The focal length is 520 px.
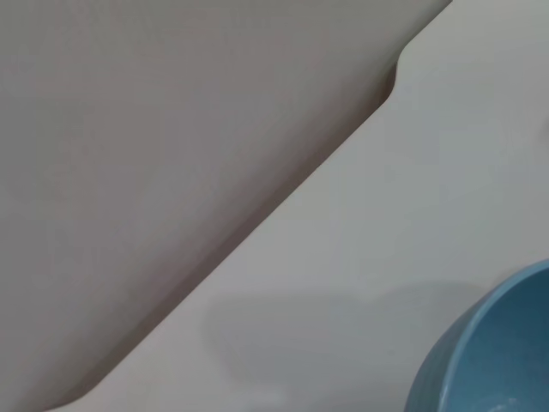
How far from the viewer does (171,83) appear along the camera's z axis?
11.47 inches

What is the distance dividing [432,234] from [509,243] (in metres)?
0.048

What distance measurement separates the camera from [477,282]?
337 mm

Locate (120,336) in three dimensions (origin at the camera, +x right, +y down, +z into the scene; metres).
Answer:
(-0.108, 0.094, 0.384)

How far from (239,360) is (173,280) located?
9.0cm

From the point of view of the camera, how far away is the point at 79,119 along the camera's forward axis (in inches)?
10.22

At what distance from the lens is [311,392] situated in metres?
0.320

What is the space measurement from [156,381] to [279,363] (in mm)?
81

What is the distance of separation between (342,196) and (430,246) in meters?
0.073

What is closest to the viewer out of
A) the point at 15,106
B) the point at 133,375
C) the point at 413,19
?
the point at 15,106

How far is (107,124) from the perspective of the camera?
0.274 metres

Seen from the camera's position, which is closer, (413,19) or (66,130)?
(66,130)

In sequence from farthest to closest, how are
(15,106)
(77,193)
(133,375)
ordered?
(133,375)
(77,193)
(15,106)

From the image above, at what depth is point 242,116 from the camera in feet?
1.162

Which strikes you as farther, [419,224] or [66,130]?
[419,224]

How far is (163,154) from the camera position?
317 millimetres

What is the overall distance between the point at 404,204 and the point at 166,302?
0.635ft

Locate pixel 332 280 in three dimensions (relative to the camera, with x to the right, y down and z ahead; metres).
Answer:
(0.043, 0.049, 0.356)

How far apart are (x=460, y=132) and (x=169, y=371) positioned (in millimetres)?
274

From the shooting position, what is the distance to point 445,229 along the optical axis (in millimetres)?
361

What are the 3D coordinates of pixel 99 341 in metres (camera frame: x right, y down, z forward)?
(-0.119, 0.093, 0.369)

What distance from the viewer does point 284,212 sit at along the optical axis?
0.392 metres

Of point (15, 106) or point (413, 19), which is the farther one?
point (413, 19)
